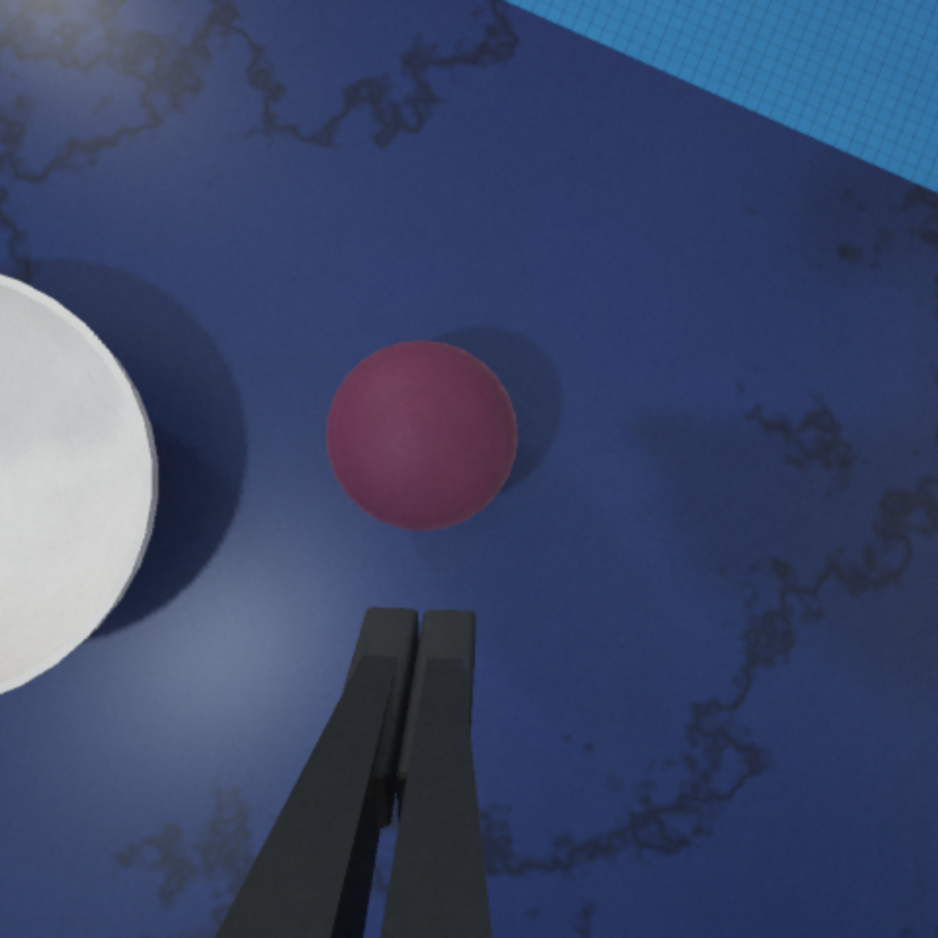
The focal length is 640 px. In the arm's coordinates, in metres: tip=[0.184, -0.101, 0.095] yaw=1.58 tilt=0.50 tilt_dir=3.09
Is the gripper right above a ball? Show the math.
Ball: pixel (421, 434)
Spot straight below the gripper: (448, 550)
Error right in the image: about -0.008 m
Error up in the image: about 0.040 m
Image right, in the arm's axes = (cos(yaw), sin(yaw)) = (cos(1.58), sin(1.58)) = (-0.009, 1.000)
Image up, in the arm's axes = (-sin(yaw), cos(yaw)) = (-1.000, -0.009)
Move = error right * image right + error up * image up = -0.008 * (-0.009, 1.000) + 0.040 * (-1.000, -0.009) = (-0.040, -0.008) m
New position = tip + move = (0.184, -0.101) + (-0.040, -0.008) = (0.144, -0.109) m
Distance to move = sqrt((-0.040)^2 + (-0.008)^2) = 0.041 m
Lined up (within 0.02 m)? 0.041 >= 0.02, so no
